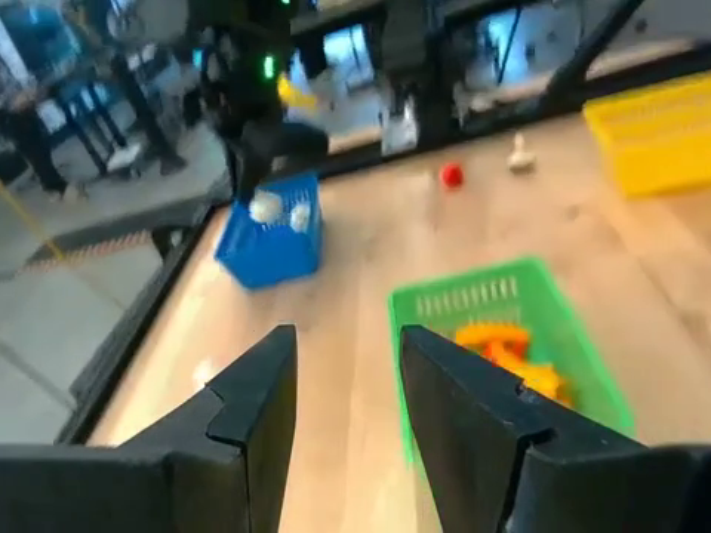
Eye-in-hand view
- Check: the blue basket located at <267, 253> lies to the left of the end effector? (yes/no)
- yes
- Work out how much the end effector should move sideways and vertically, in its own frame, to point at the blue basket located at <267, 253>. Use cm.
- It's 5.3 cm left and 10.2 cm down in the gripper's frame.
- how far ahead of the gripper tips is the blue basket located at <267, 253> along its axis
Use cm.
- I'd say 39.0 cm.
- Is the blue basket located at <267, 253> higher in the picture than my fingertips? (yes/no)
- Yes.
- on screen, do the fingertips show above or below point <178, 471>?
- In the image, the fingertips are above point <178, 471>.
